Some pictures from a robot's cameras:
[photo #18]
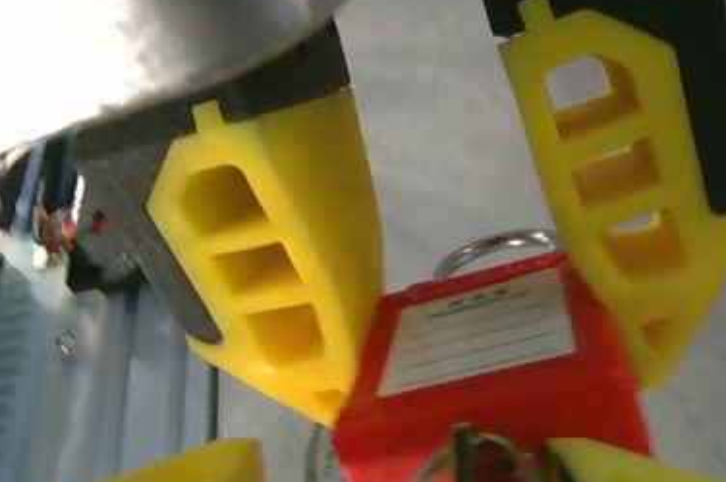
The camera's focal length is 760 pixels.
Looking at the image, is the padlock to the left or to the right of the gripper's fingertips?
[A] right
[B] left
A
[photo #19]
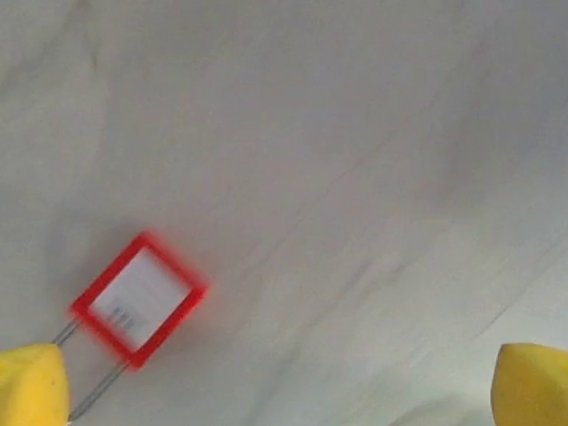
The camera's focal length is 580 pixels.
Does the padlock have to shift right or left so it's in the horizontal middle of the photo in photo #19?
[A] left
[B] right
B
